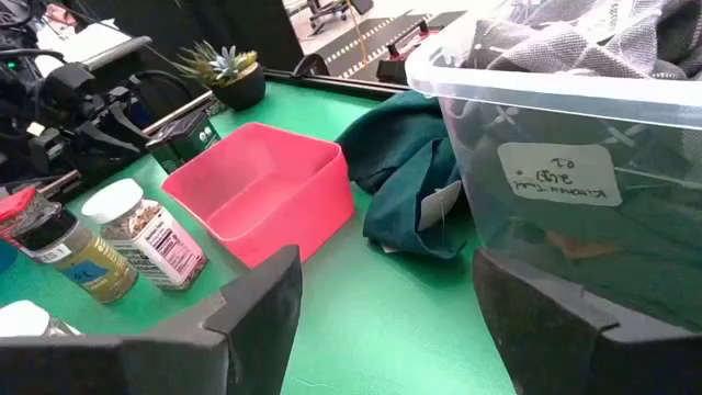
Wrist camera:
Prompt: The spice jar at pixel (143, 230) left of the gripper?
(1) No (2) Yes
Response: (2) Yes

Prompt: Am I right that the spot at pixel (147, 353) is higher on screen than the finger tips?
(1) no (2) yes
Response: (1) no

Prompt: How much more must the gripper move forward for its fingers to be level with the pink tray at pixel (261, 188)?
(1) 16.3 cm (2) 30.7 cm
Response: (2) 30.7 cm

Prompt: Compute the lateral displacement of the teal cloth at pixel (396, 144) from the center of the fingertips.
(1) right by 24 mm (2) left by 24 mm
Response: (1) right by 24 mm

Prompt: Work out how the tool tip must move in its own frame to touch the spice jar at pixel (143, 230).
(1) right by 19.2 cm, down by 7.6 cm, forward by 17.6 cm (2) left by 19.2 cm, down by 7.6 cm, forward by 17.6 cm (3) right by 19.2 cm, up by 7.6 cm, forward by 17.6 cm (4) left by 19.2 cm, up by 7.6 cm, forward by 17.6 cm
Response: (2) left by 19.2 cm, down by 7.6 cm, forward by 17.6 cm

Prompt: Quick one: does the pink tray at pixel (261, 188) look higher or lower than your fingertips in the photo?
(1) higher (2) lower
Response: (1) higher

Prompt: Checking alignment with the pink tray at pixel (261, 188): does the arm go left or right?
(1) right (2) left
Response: (2) left

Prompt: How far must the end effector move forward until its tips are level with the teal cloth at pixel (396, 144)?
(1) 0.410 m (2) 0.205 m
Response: (2) 0.205 m

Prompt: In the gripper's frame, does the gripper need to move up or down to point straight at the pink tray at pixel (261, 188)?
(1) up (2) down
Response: (2) down

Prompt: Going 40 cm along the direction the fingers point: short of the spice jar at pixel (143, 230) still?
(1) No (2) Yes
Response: (1) No

